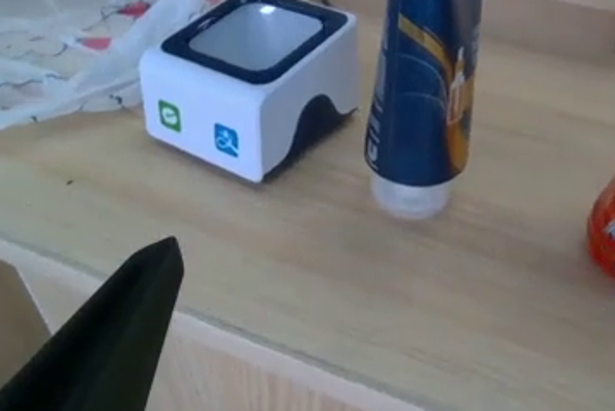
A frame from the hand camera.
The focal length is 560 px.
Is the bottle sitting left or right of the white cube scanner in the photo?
right
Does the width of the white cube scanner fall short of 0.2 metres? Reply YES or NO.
YES
